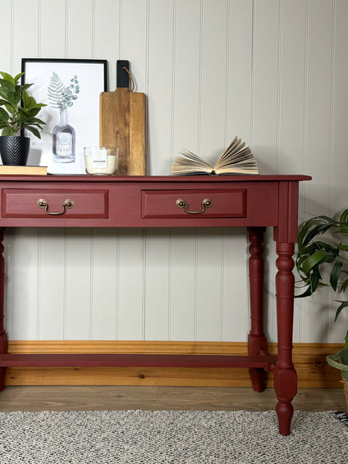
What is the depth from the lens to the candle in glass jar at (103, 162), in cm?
174.0
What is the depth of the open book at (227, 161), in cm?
172.5
